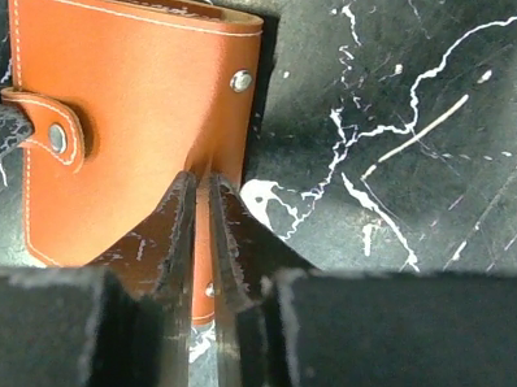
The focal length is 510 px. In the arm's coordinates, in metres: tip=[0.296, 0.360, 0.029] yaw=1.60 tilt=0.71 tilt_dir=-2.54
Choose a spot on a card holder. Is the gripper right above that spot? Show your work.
Card holder: at (133, 78)
Spot straight below the gripper: (203, 188)
Offset right in the picture ≈ -0.020 m
Offset up in the picture ≈ 0.032 m
Picture right, in the arm's axes = (cos(yaw), sin(yaw)) = (cos(1.60), sin(1.60)) = (-0.029, 1.000)
Picture up, in the arm's axes = (-sin(yaw), cos(yaw)) = (-1.000, -0.029)
Move = offset right · picture right + offset up · picture up = -0.020 · (-0.029, 1.000) + 0.032 · (-1.000, -0.029) = (-0.031, -0.021) m
Goal = tip + move = (0.296, 0.360) + (-0.031, -0.021) = (0.265, 0.339) m
Length of the move = √((-0.031)² + (-0.021)²) = 0.037 m
Lined up (within 0.02 m)? 0.037 ≥ 0.02, so no
